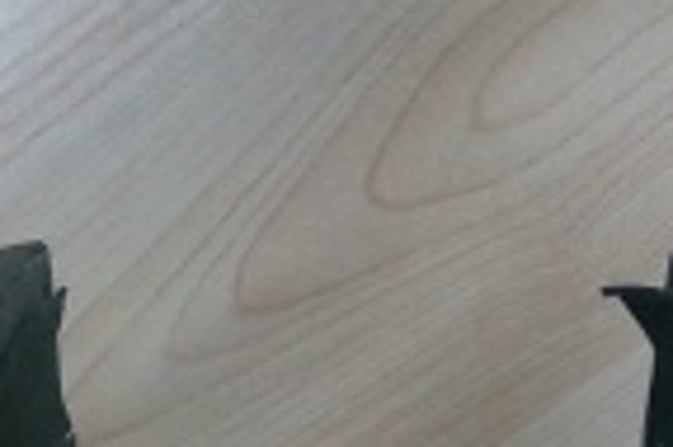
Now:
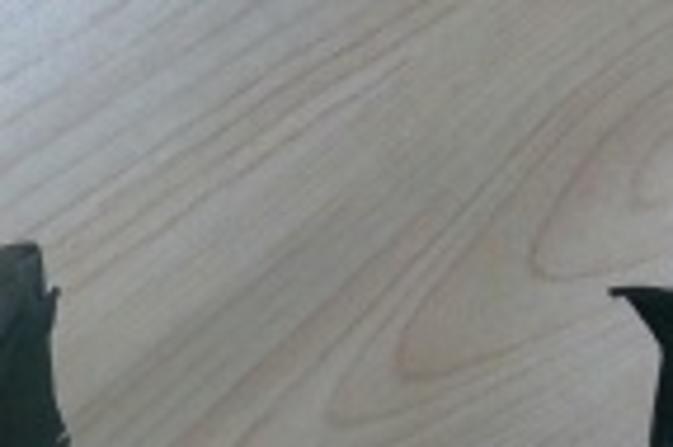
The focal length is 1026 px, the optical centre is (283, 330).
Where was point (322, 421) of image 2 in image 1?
[161, 356]
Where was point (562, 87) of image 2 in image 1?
[398, 5]
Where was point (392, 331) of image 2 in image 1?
[230, 263]
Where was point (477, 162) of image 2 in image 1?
[312, 87]
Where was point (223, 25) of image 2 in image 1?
out of view
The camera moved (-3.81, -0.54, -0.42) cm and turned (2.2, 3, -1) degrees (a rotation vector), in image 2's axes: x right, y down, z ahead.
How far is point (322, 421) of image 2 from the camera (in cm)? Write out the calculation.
Same point in image 1: (161, 356)
Lens distortion: small
Corrected for the turn = (161, 356) rotated by (-2.2, -3, 1) degrees = (105, 393)
Shift in x = 105 - 322 = -217 px
Pixels from centre = 105 - 283 = -178 px
Depth = (focal length * move right - pixels from centre * move ahead) / shift = (1026 * (-3.81) - (-178) * (-0.42)) / (-217) = (-3909.06 - 74.76) / (-217) = -3983.82 / (-217) = 18.4 cm
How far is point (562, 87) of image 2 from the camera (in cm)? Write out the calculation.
Same point in image 1: (398, 5)
Lens distortion: small
Corrected for the turn = (398, 5) rotated by (-2.2, -3, 1) degrees = (348, 51)
Shift in x = 348 - 562 = -214 px
Pixels from centre = 348 - 283 = 65 px
Depth = (focal length * move right - pixels from centre * move ahead) / shift = (1026 * (-3.81) - 65 * (-0.42)) / (-214) = (-3909.06 - (-27.3)) / (-214) = -3881.76 / (-214) = 18.1 cm
